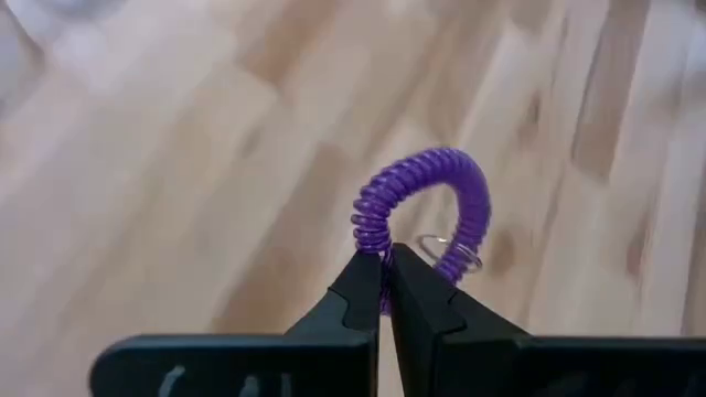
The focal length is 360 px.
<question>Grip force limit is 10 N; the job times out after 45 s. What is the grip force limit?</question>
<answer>10 N</answer>
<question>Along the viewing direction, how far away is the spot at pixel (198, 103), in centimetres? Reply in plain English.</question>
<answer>Depth: 23.6 cm.</answer>
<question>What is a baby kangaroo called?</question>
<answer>A joey.</answer>
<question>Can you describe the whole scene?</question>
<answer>A black two-jawed gripper is seen from above a light wooden surface. A curved purple coil with a metal ring is at the tips of its jaws. The background is blurry, with pale shapes in the upper left corner.</answer>
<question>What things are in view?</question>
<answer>A purple coil with a metal ring, black gripper jaws, and a wooden surface.</answer>
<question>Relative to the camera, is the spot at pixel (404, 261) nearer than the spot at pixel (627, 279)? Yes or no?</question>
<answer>Yes</answer>
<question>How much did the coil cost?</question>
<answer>The photo can't show its price.</answer>
